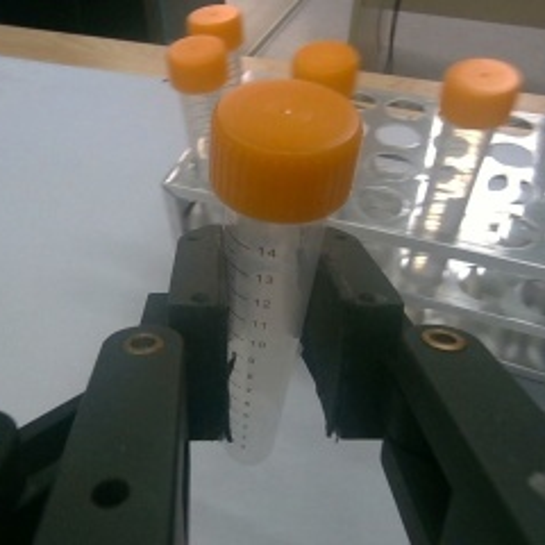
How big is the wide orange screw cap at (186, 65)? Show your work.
Physical span ~ 2.0 cm
Edges: (166, 65), (225, 65)
Span in the image = 225 - 166 = 59 px
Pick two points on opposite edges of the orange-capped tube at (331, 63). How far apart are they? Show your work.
Physical span ~ 1.9 cm
Edges: (297, 52), (355, 72)
Span in the image = sqrt((355 - 297)**2 + (72 - 52)**2) = 61 px
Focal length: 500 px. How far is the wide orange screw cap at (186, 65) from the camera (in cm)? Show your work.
Depth = focal length * physical span / span in the image = 500 * 2.0 / 59 = 16.9 cm
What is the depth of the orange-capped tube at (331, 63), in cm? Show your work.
Depth = focal length * physical span / span in the image = 500 * 1.9 / 61 = 15.6 cm
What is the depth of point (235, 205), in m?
0.065
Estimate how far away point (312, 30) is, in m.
2.092
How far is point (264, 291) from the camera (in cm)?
7.7
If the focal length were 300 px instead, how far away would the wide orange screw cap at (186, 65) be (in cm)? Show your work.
Depth = focal length * physical span / span in the image = 300 * 2.0 / 59 = 10.2 cm
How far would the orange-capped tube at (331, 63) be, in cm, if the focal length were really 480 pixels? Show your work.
Depth = focal length * physical span / span in the image = 480 * 1.9 / 61 = 15.0 cm
